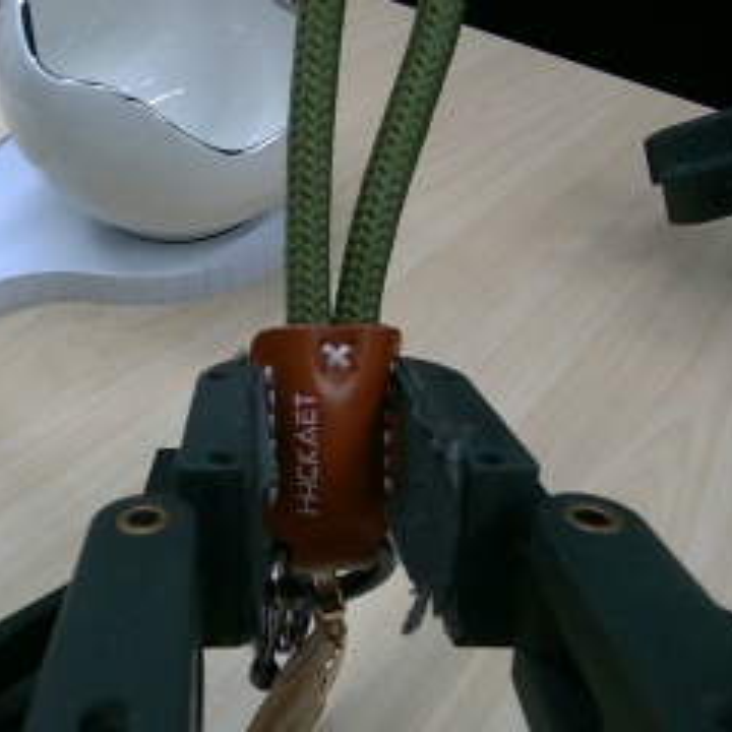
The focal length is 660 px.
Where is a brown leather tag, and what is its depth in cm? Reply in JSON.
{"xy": [324, 361], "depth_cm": 9.3}
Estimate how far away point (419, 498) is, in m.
0.09
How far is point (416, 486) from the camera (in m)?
0.09
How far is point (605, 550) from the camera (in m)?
0.06
